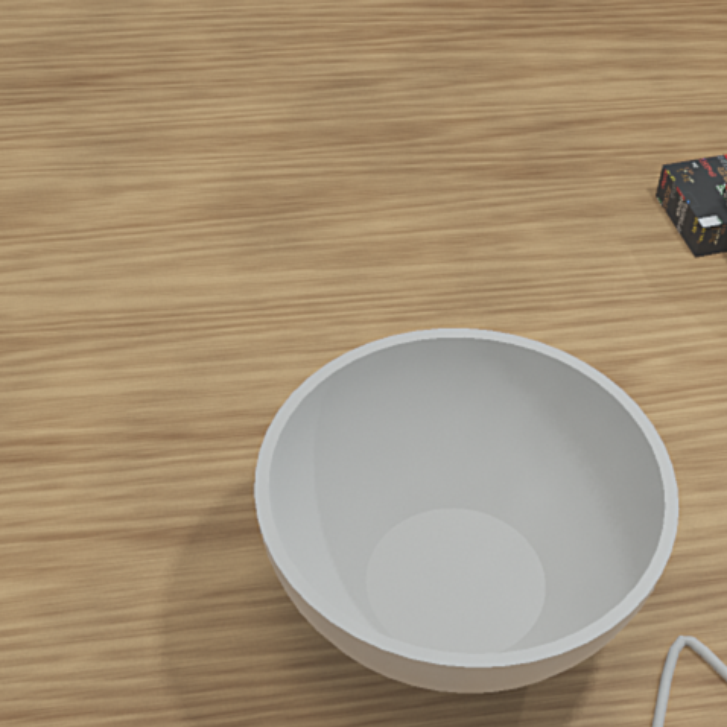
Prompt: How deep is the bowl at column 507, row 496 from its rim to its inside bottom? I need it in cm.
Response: roughly 5 centimeters

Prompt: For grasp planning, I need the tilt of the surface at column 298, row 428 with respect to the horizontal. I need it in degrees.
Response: roughly 80°

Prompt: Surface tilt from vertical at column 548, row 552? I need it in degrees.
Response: roughly 46°

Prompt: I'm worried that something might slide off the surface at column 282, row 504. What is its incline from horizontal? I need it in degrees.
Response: roughly 72°

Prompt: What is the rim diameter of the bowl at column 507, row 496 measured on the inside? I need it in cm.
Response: roughly 12 centimeters

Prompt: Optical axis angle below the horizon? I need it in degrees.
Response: roughly 47°

